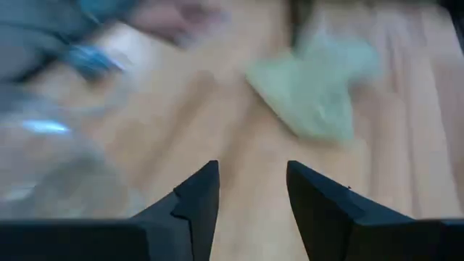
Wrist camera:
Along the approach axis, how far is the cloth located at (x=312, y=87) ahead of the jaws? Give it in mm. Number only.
292
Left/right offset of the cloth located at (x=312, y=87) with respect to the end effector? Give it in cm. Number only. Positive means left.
-11.8
